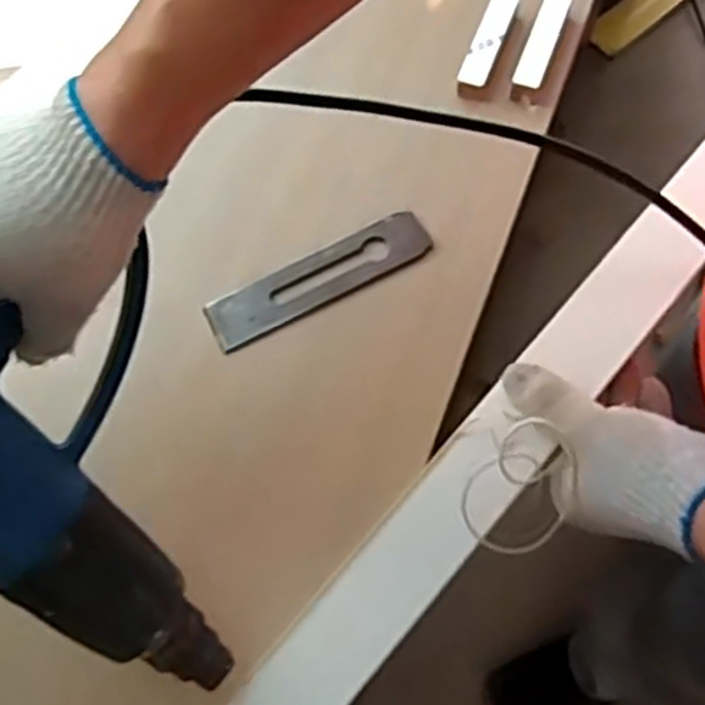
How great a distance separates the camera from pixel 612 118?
1592mm

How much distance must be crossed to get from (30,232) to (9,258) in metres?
0.015

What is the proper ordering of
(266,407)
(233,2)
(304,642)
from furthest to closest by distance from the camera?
(266,407)
(304,642)
(233,2)

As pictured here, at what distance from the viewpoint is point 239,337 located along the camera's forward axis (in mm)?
599

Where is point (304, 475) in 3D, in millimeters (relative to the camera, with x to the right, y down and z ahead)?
(-31, 74, 563)

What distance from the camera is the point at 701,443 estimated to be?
49.1cm

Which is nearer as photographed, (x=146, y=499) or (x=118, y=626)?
(x=118, y=626)

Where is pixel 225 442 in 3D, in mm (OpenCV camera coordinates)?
(-81, 55, 570)

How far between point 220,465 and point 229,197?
183 millimetres

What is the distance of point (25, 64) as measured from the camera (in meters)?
0.690

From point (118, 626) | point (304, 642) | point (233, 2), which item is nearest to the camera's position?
point (233, 2)

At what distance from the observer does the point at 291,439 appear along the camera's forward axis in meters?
0.574

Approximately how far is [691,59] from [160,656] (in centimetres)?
153.0

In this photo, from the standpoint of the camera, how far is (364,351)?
59.6 centimetres

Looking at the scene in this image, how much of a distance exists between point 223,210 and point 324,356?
0.122m

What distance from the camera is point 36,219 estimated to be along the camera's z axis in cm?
37.8

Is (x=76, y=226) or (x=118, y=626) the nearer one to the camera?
(x=76, y=226)

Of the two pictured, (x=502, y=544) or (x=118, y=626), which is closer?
(x=118, y=626)

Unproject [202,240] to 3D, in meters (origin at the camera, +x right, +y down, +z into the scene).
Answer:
(-0.103, -0.077, 0.608)

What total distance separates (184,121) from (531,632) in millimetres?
995

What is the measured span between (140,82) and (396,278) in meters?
0.274

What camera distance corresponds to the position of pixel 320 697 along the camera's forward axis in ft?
1.644

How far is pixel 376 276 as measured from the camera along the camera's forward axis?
610 millimetres
